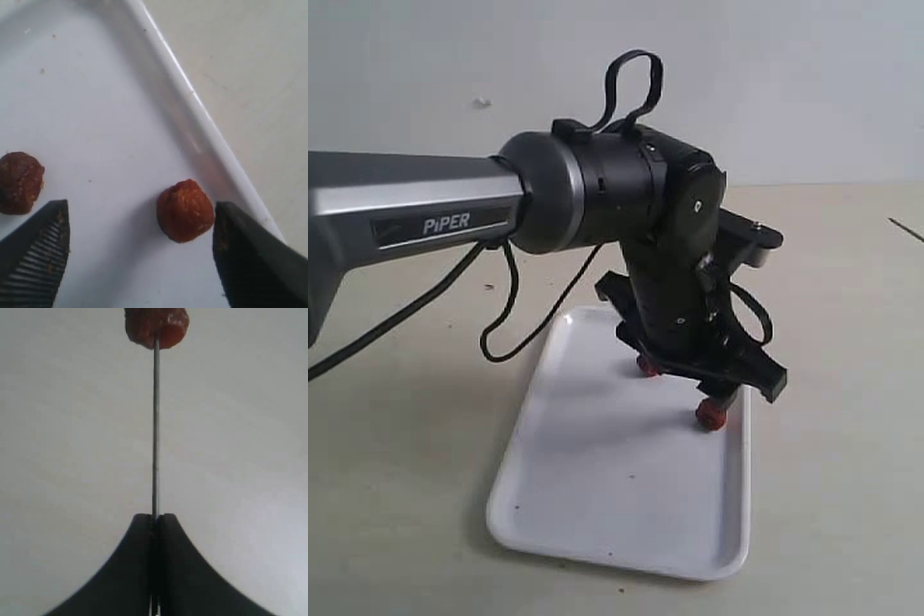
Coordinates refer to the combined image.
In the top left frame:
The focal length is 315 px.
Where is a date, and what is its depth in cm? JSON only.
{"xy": [184, 210], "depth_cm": 12.9}
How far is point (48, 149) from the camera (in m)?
0.148
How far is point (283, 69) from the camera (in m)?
0.148
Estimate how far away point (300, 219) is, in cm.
15.4
